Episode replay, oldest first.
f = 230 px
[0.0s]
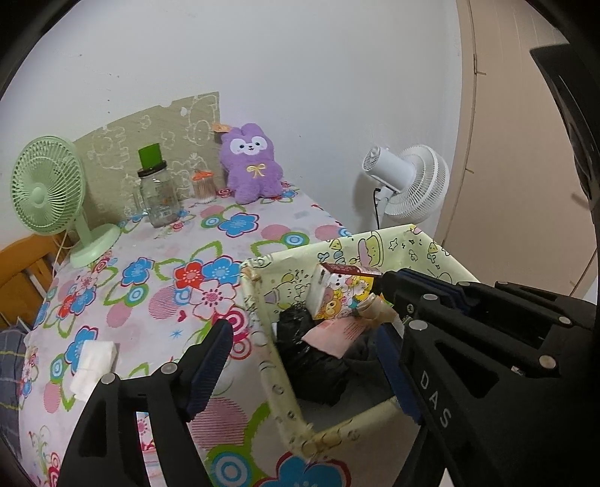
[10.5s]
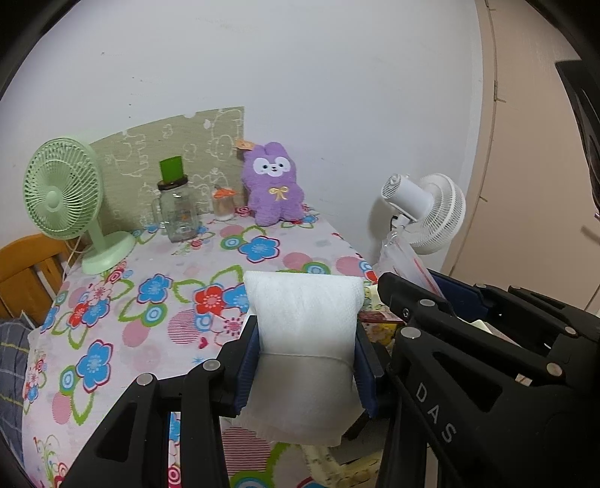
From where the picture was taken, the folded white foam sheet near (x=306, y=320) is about 10.6 cm away.
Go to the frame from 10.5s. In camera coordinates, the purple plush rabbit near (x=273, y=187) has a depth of 50.9 cm.
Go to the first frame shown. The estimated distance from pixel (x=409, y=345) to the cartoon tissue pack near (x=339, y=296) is 14.4 cm.
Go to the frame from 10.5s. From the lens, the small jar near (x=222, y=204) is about 53.1 cm away.
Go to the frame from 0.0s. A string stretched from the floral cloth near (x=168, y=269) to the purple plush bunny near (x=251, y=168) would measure 29.3 cm.
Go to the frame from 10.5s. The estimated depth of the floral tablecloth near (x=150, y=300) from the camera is 32.8 cm.
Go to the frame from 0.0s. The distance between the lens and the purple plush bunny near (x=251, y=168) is 49.2 cm.
